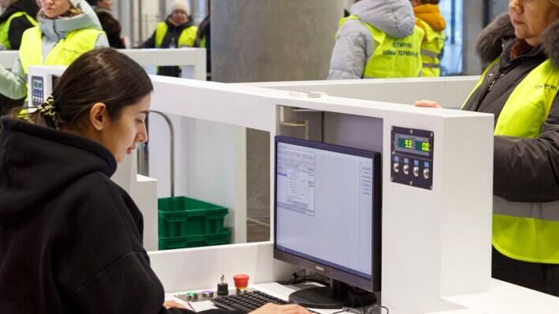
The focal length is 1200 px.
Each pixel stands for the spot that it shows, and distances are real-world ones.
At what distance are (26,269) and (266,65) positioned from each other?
4.81 metres

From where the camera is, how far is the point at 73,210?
2194mm

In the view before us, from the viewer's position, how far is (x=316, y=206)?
2.74 meters

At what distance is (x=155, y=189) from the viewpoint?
3945 millimetres

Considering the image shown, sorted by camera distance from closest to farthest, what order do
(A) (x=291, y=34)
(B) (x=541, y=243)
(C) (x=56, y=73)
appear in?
1. (B) (x=541, y=243)
2. (C) (x=56, y=73)
3. (A) (x=291, y=34)

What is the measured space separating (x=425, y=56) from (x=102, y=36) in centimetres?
373

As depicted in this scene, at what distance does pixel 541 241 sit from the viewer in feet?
8.67

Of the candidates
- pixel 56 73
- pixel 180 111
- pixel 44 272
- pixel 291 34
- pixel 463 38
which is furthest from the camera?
pixel 463 38

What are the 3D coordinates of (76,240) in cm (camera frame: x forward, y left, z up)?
(218, 36, -15)

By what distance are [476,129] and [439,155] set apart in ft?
0.28

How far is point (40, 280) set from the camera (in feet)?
7.16

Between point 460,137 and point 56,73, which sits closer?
point 460,137

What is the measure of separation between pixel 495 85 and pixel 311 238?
1.84 ft

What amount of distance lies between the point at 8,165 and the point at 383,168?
2.41 feet

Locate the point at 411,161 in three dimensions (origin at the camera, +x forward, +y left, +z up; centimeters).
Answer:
(230, -25, -1)

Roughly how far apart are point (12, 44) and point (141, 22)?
6.28 metres

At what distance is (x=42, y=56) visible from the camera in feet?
17.7

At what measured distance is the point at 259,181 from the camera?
7.34m

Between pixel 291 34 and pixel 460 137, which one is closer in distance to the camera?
pixel 460 137

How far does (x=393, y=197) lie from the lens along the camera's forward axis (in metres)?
2.40

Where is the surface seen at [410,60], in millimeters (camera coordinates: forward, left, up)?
(5593, -612, 449)

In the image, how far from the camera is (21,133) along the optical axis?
89.6 inches

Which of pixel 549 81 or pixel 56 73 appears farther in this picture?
pixel 56 73
